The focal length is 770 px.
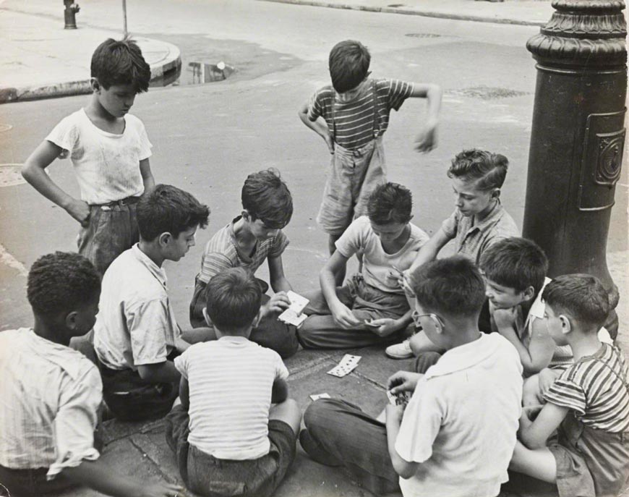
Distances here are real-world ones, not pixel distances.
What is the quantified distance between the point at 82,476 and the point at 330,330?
1.99m

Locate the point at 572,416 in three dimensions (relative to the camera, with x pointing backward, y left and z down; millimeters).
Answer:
(-3053, -1027, 668)

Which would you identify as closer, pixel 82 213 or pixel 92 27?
pixel 82 213

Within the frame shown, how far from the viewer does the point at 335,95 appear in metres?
4.80

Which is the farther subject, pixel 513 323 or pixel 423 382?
pixel 513 323

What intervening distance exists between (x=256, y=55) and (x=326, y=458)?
12.6m

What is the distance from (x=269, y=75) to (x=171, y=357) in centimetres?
985

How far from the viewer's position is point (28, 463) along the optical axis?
2738mm

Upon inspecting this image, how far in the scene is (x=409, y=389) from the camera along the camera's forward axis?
10.3 feet

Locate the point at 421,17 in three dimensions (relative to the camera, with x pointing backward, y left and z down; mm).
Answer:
(-20219, -2814, -6104)

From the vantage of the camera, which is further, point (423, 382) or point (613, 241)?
point (613, 241)

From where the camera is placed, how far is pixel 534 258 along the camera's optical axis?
3.44m

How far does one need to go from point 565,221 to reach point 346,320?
4.24ft

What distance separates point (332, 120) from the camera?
15.8 feet

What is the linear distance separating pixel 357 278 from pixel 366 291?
140mm

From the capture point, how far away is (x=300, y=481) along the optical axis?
3.19 m

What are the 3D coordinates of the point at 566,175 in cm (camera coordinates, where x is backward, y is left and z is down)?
(-400, -131, -38)

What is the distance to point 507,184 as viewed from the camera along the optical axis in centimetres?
745

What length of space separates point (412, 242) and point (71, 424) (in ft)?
7.72

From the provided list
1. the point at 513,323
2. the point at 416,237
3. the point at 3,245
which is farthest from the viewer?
the point at 3,245

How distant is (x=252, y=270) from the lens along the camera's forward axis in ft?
14.2

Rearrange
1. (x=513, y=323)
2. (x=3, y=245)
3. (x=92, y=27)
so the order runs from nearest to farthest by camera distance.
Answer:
(x=513, y=323), (x=3, y=245), (x=92, y=27)

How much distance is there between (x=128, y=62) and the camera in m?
3.90
